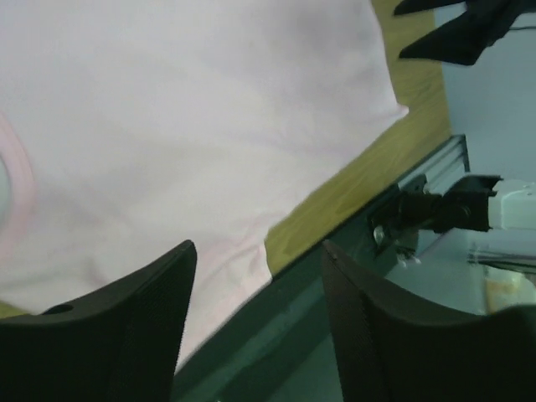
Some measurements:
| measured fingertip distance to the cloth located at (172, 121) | 206 mm |
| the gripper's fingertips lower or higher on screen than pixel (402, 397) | higher |
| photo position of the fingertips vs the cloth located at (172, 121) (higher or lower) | lower |
